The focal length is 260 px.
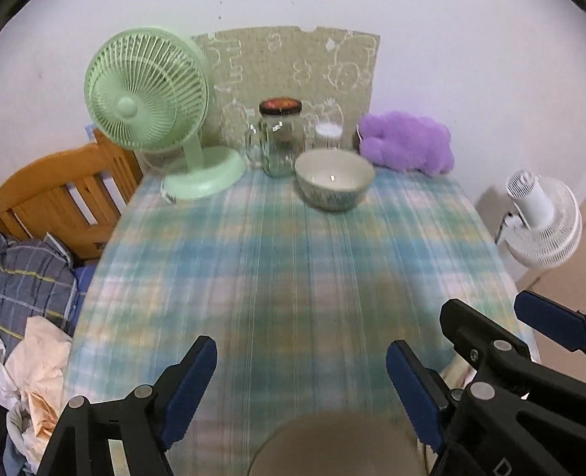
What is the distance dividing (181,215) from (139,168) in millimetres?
304

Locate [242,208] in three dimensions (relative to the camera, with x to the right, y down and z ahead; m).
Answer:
(-0.084, -0.050, 0.423)

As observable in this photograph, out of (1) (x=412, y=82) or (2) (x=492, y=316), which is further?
(1) (x=412, y=82)

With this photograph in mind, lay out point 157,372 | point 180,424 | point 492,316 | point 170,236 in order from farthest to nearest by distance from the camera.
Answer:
point 170,236, point 492,316, point 157,372, point 180,424

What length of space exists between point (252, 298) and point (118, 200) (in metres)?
0.605

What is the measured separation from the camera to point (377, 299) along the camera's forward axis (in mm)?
308

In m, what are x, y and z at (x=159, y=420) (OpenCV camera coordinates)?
(-0.044, 0.056, 0.058)

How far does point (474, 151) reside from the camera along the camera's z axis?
54.8cm

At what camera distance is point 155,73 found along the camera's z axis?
235mm

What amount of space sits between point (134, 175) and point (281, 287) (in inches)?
20.04

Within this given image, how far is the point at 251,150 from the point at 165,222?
0.195 meters

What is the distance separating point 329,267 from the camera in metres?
0.341

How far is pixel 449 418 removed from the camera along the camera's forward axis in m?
0.053

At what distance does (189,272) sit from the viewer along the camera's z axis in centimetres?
33.6

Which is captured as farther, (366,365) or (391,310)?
(391,310)

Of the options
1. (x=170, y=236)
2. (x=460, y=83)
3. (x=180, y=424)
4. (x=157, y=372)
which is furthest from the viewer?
(x=460, y=83)

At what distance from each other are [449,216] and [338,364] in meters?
0.349

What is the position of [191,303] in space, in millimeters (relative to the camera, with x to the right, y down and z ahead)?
(-131, 80, 304)

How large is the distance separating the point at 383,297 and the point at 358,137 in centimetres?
39.2

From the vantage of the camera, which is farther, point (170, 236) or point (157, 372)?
point (170, 236)

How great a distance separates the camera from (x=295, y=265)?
1.124ft

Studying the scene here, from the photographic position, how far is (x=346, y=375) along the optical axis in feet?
0.801

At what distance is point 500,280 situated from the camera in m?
0.322
